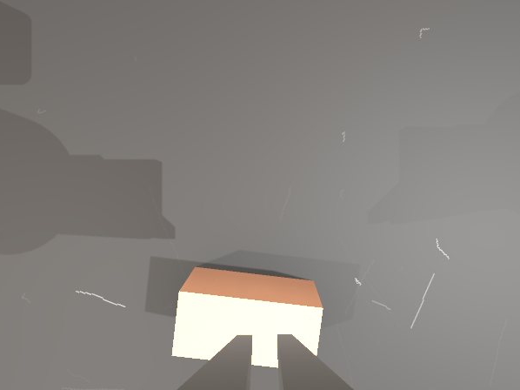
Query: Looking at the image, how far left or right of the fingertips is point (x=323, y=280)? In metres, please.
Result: 0.031 metres right
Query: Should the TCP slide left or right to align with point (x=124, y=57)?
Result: left
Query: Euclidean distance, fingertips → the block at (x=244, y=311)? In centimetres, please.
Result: about 5.4 centimetres
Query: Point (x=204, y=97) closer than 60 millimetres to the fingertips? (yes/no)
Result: no
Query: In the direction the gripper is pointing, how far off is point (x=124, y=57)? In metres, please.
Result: about 0.086 metres
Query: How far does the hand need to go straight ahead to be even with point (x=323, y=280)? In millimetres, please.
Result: about 88 millimetres
